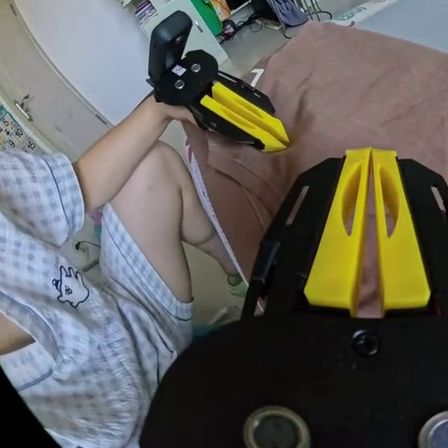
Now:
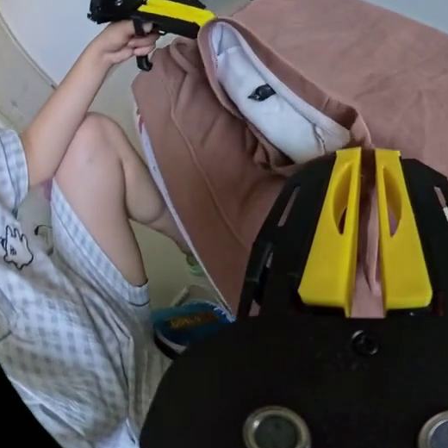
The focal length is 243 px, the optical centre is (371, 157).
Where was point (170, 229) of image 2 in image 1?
[217, 251]
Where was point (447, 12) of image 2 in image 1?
out of view
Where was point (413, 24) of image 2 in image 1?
[435, 54]
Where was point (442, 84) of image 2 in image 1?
out of view
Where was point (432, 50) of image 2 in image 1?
out of view
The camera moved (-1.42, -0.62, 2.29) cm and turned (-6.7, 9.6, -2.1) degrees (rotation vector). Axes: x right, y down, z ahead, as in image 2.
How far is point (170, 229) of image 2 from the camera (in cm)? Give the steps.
Same point in image 1: (217, 251)
Lens distortion: too large to triangulate
Depth ≈ 47.6 cm
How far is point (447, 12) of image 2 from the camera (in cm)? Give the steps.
Same point in image 1: out of view, so can't triangulate
Depth ≈ 38.3 cm
